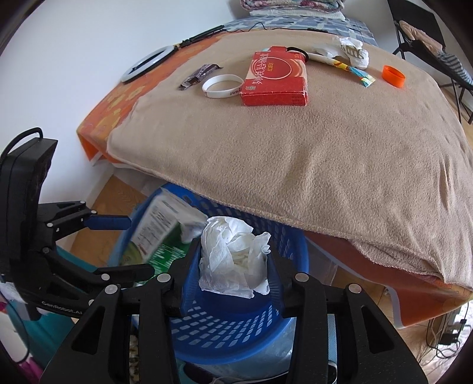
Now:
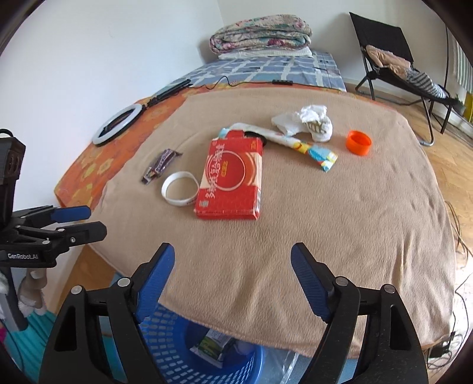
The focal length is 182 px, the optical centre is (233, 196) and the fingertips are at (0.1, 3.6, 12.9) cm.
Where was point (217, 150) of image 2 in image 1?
[262, 57]
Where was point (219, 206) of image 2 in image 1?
[267, 89]
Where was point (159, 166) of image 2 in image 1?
[199, 74]
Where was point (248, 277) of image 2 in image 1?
[300, 151]
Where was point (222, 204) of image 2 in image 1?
[270, 87]
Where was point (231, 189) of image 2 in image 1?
[279, 78]
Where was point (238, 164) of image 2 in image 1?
[284, 65]
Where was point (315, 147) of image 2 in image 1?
[355, 67]
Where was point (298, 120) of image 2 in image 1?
[337, 42]
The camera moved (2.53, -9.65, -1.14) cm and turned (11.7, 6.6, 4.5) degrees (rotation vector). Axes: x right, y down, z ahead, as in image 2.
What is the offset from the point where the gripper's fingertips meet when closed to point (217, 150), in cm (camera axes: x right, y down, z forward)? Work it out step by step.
Same point in image 1: (262, 57)
Lens distortion: too large to triangulate
Depth ≈ 26.7 cm
Right of the camera = (x - centre x) * depth / focal length = (217 - 233) * 26.7 / 182 = -2.3 cm
Down from the camera = (y - centre y) * depth / focal length = (150 - 196) * 26.7 / 182 = -6.7 cm
From the fingertips = (right, down, depth) - fingertips = (-2.3, -6.7, 26.7) - (0.1, 3.6, 12.9) = (-2.4, -10.3, 13.8) cm
Would the fingertips close on that exact spot? no
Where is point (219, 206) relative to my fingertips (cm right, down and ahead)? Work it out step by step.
Same point in image 1: (267, 89)
Lens distortion: too large to triangulate
Depth ≈ 21.3 cm
Right of the camera = (x - centre x) * depth / focal length = (219 - 233) * 21.3 / 182 = -1.6 cm
Down from the camera = (y - centre y) * depth / focal length = (206 - 196) * 21.3 / 182 = 1.2 cm
From the fingertips = (right, down, depth) - fingertips = (-1.6, 1.2, 21.3) - (0.1, 3.6, 12.9) = (-1.7, -2.4, 8.4) cm
Would the fingertips close on that exact spot? no
